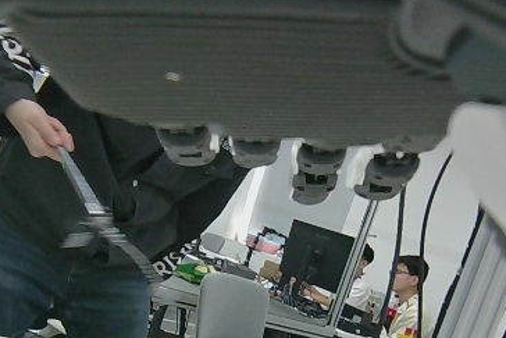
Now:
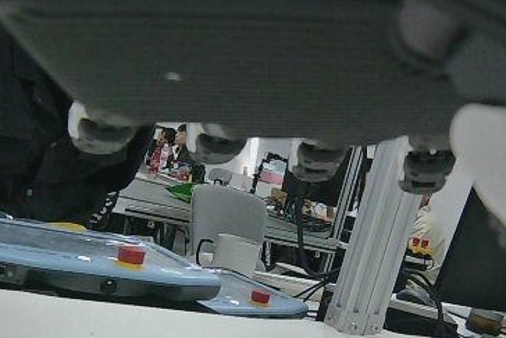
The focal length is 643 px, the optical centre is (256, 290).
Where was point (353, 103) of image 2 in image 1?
on the gripper
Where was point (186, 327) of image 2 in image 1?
out of view
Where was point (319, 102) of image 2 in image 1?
on the gripper
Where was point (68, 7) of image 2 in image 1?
on the gripper
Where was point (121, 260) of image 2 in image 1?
out of view
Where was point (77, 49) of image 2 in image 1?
on the gripper
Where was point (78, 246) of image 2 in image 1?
out of view
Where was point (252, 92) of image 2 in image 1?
on the gripper
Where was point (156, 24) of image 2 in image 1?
on the gripper
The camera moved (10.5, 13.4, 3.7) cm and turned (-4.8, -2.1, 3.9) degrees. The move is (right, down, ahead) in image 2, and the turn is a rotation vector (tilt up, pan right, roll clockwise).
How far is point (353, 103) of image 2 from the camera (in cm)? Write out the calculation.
Same point in image 1: it moves with the camera, so can't triangulate
Estimated depth ~ 9.5 cm
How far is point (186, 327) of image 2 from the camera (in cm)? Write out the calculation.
Same point in image 1: out of view, so can't triangulate
Estimated depth ~ 58.3 cm
